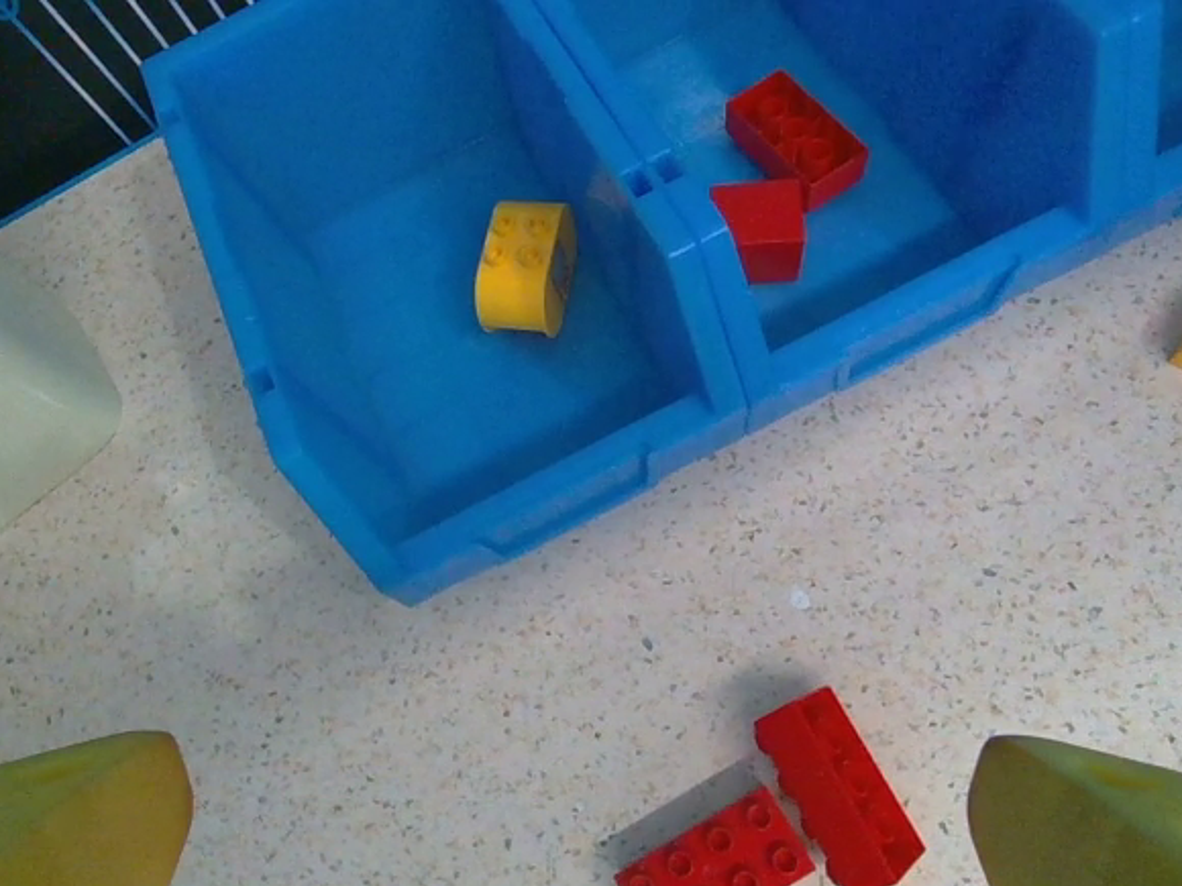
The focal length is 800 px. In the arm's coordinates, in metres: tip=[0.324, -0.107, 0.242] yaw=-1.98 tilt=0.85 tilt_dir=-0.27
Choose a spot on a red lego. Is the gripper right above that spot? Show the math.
Red lego: at (740, 856)
Where the gripper would land: (671, 786)
Offset right in the image ≈ 0.024 m
Offset up in the image ≈ -0.023 m
Image right, in the arm's axes = (cos(yaw), sin(yaw)) = (cos(-1.98), sin(-1.98)) = (-0.398, -0.917)
Image up, in the arm's axes = (-sin(yaw), cos(yaw)) = (0.917, -0.398)
Move = offset right × image right + offset up × image up = 0.024 × (-0.398, -0.917) + (-0.023) × (0.917, -0.398) = (-0.031, -0.013) m
Target = tip + move = (0.324, -0.107) + (-0.031, -0.013) = (0.293, -0.120) m
Length of the move = √((-0.031)² + (-0.013)²) = 0.034 m
Lined up (within 0.02 m)? 0.034 ≥ 0.02, so no
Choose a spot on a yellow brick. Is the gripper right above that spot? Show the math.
Yellow brick: at (528, 255)
Where the gripper would land: (671, 786)
Offset right in the image ≈ -0.050 m
Offset up in the image ≈ 0.216 m
Image right, in the arm's axes = (cos(yaw), sin(yaw)) = (cos(-1.98), sin(-1.98)) = (-0.398, -0.917)
Image up, in the arm's axes = (-sin(yaw), cos(yaw)) = (0.917, -0.398)
Move = offset right × image right + offset up × image up = -0.050 × (-0.398, -0.917) + 0.216 × (0.917, -0.398) = (0.218, -0.040) m
Target = tip + move = (0.324, -0.107) + (0.218, -0.040) = (0.542, -0.147) m
Length of the move = √(0.218² + (-0.040)²) = 0.222 m
Lined up (within 0.02 m)? 0.222 ≥ 0.02, so no
